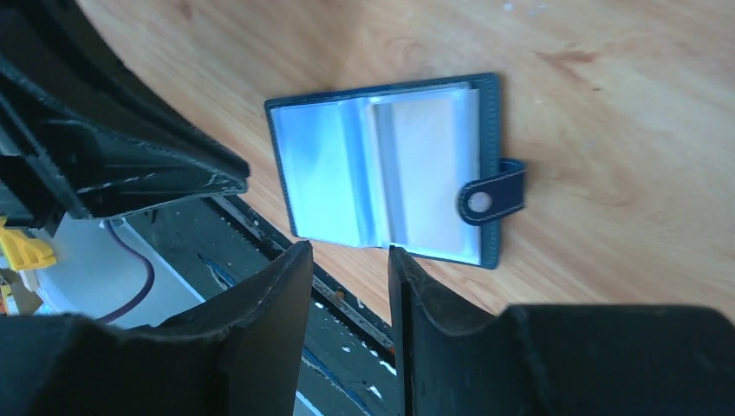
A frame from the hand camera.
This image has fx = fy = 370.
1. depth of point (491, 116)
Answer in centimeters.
about 18.1 centimeters
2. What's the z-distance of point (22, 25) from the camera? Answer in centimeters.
about 13.3 centimeters
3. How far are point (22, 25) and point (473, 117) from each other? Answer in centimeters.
about 18.5 centimeters
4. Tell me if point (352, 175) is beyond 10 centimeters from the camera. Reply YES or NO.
YES
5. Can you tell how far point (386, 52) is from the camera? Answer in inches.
about 8.1 inches
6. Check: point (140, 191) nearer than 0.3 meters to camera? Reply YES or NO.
YES
